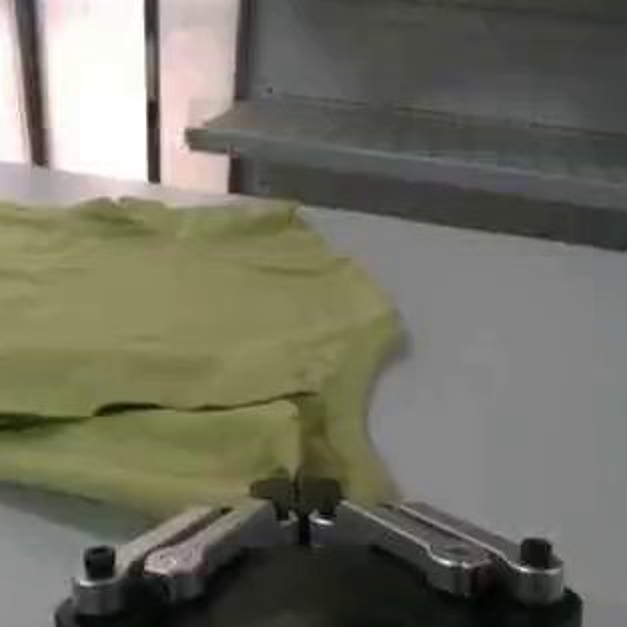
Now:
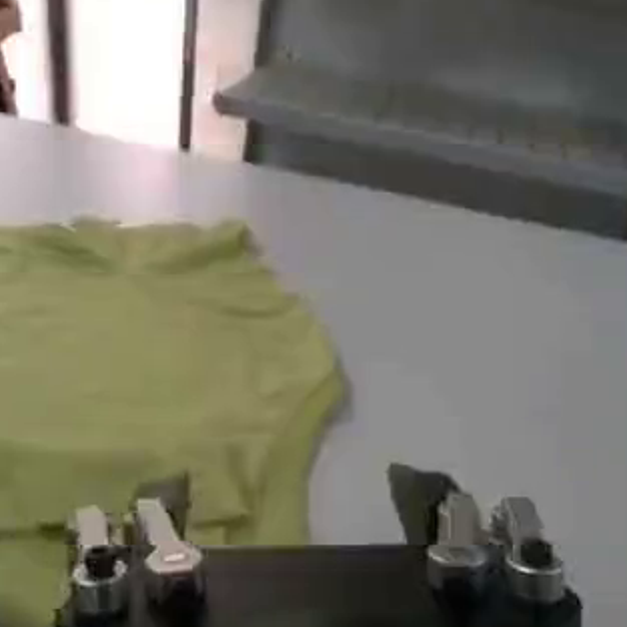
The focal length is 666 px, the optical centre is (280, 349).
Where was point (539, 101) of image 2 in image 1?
[541, 121]
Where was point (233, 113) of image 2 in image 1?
[208, 148]
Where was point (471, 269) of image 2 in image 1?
[485, 300]
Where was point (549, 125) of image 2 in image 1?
[555, 144]
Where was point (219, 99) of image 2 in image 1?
[192, 135]
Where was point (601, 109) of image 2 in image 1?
[610, 126]
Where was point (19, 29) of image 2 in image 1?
out of view
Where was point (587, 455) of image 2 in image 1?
out of view
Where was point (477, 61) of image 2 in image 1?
[471, 82]
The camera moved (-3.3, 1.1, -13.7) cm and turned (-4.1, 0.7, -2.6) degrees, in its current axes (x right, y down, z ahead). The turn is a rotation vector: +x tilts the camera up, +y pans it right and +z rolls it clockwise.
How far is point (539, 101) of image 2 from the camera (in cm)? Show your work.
Same point in image 1: (541, 121)
Lens distortion: small
With the camera's turn undone = (541, 121) rotated by (4.1, -0.7, 2.6) degrees = (550, 80)
Disparity in y = 80 - 101 = -21 px
Pixels from centre = 80 - 349 = -269 px
Depth = (focal length · move down - pixels from centre · move ahead) / disparity = (666 · 1.1 - (-269) · (-13.7)) / (-21) = (732.6 - 3685.3) / (-21) = -2952.7 / (-21) = 140.6 cm
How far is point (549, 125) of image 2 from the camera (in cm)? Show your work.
Same point in image 1: (555, 144)
Lens distortion: small
With the camera's turn undone = (555, 144) rotated by (4.1, -0.7, 2.6) degrees = (562, 105)
Disparity in y = 105 - 125 = -20 px
Pixels from centre = 105 - 349 = -244 px
Depth = (focal length · move down - pixels from centre · move ahead) / disparity = (666 · 1.1 - (-244) · (-13.7)) / (-20) = (732.6 - 3342.8) / (-20) = -2610.2 / (-20) = 130.5 cm
